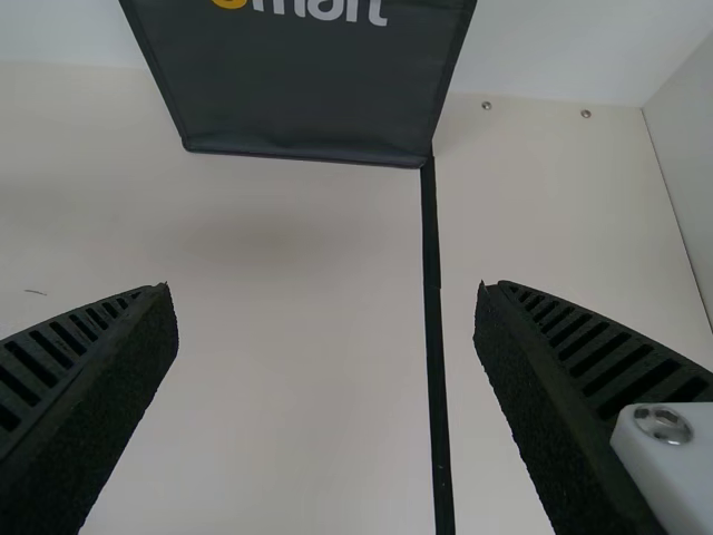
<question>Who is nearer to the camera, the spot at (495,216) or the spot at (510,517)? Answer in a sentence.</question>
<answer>When the spot at (495,216) and the spot at (510,517) are compared by distance to the camera, the closer is the spot at (510,517).</answer>
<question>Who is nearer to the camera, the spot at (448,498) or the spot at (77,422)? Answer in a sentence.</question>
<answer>When the spot at (448,498) and the spot at (77,422) are compared by distance to the camera, the closer is the spot at (77,422).</answer>
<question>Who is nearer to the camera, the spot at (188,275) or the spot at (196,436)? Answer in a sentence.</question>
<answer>When the spot at (188,275) and the spot at (196,436) are compared by distance to the camera, the closer is the spot at (196,436).</answer>
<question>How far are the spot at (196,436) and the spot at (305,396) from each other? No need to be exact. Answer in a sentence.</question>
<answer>The 3D distance between the spot at (196,436) and the spot at (305,396) comes to 10 centimetres.</answer>
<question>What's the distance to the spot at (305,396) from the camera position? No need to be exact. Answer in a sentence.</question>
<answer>The distance from the camera to the spot at (305,396) comes out to 41 centimetres.</answer>
